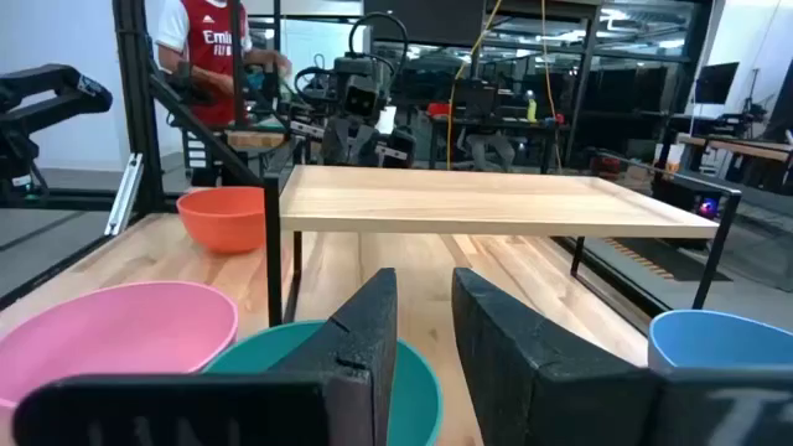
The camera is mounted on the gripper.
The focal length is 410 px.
For the blue bowl located at x=700, y=340 to line up with the gripper, a person would need to move it in this view to the left.
Judged by distance to the camera, the plank located at x=337, y=198 versus the blue bowl located at x=700, y=340 is farther.
The correct sideways move for the gripper to avoid the teal bowl located at x=257, y=352 is to the right.
